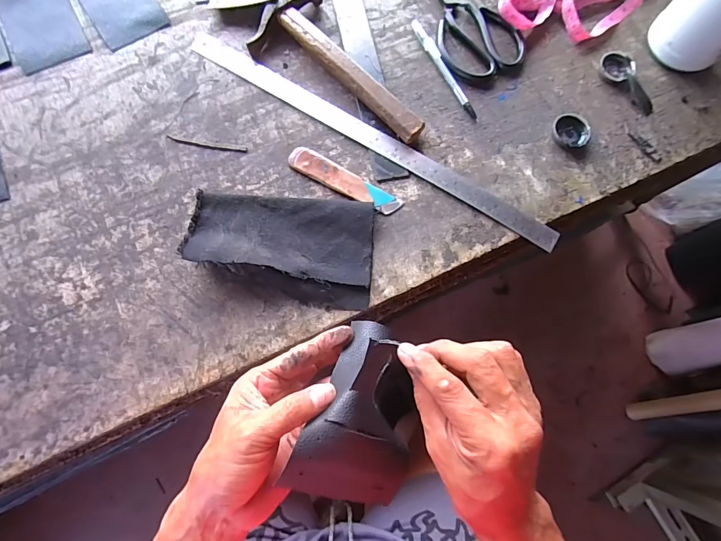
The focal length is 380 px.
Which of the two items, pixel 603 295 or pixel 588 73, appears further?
pixel 603 295

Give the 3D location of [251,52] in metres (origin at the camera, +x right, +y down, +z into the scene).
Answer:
(-0.132, -0.263, 0.454)

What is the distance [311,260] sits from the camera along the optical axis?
38.7 cm

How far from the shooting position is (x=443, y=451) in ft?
0.792

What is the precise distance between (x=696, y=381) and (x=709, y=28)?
111.4 cm

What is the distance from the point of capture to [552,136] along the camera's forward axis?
44.1 cm

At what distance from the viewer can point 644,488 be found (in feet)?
3.537

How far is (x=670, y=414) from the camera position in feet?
3.693

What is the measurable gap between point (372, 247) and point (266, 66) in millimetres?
262

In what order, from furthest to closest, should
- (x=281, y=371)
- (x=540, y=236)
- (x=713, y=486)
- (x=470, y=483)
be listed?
(x=713, y=486)
(x=540, y=236)
(x=281, y=371)
(x=470, y=483)

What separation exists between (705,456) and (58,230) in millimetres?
1535

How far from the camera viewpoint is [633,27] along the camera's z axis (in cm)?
49.3

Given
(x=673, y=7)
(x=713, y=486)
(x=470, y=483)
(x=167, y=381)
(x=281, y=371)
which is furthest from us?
(x=713, y=486)

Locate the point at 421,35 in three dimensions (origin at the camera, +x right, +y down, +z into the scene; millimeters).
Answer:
(76, -291, 468)

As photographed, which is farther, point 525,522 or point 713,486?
point 713,486

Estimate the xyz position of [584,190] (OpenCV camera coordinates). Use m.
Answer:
(0.251, -0.090, 0.426)

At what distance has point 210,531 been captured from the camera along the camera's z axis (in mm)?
238

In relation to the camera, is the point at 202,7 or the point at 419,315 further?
the point at 419,315

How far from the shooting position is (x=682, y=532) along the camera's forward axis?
1.080m

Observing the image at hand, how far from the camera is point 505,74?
463 mm

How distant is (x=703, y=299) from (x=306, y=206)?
1.430 meters

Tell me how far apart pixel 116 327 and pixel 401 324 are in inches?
33.21

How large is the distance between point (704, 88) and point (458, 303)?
78.1 cm
